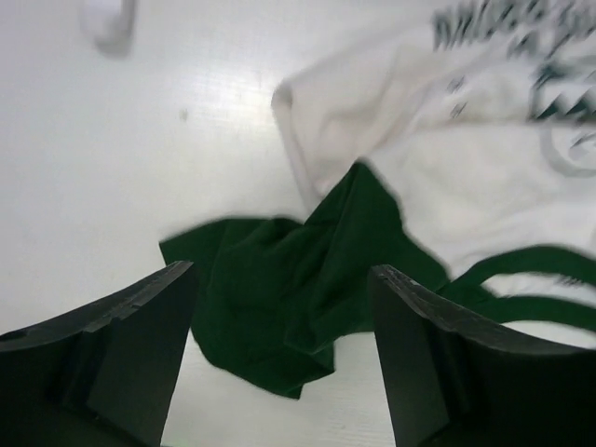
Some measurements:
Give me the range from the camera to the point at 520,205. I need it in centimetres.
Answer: 27.9 centimetres, roughly.
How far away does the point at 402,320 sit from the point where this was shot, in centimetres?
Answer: I'd estimate 10.4 centimetres.
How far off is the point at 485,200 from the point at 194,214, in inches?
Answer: It comes to 8.9 inches.
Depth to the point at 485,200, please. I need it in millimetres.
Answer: Its depth is about 264 millimetres.
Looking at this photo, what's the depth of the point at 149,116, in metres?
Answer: Approximately 0.298 metres.
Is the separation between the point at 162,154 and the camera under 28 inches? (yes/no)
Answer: yes
